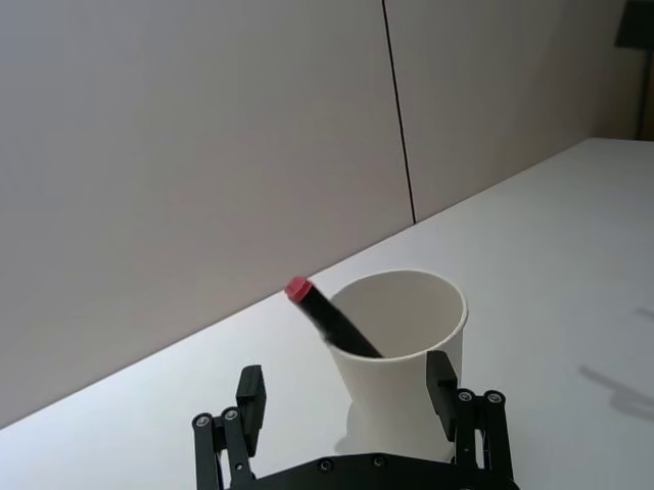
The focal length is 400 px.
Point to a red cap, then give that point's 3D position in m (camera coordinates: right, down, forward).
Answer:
[298, 289], at (-0.015, 0.026, 0.210)

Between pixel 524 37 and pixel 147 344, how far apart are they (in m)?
0.633

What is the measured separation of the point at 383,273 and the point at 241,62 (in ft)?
0.843

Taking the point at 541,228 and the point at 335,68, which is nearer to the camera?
the point at 335,68

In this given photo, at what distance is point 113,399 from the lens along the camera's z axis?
37.8 cm

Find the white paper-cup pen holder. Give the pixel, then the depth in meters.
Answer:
(401, 338), 0.281 meters

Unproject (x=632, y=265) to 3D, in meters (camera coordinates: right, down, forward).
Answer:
(0.302, 0.027, 0.396)

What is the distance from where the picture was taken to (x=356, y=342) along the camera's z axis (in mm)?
234

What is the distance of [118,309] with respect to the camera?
0.395 metres

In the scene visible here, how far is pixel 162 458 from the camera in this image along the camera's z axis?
0.311 metres

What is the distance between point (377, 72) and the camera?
1.536 feet

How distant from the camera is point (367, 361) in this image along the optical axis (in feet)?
0.682

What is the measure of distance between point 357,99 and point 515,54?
275 millimetres

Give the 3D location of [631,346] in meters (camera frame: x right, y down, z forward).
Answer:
(0.236, 0.084, 0.311)

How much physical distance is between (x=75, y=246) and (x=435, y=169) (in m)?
0.440

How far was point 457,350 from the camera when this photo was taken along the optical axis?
21.6 centimetres

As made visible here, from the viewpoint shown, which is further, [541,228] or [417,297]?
[541,228]

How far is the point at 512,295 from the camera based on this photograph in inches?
15.50

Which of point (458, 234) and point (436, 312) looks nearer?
point (436, 312)
